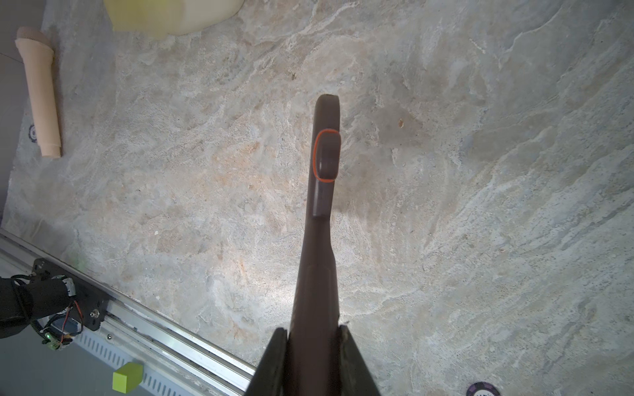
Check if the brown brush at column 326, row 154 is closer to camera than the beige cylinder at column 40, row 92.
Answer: Yes
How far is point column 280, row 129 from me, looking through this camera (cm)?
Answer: 35.2 centimeters
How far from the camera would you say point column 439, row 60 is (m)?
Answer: 0.300 meters
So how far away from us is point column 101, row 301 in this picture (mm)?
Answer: 425 millimeters
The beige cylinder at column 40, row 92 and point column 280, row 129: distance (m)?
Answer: 0.518 meters
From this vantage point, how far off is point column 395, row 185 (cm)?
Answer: 31.3 centimeters
